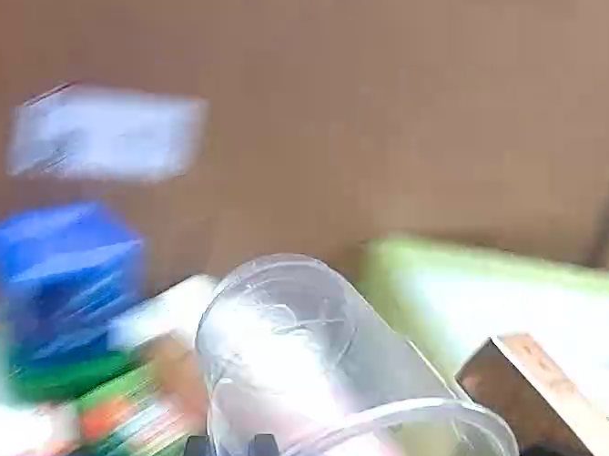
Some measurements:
The distance between the lens and the blue box near (62, 268) is two hundred eighty-four millimetres.
The blue box near (62, 268) is approximately seventy millimetres in width.
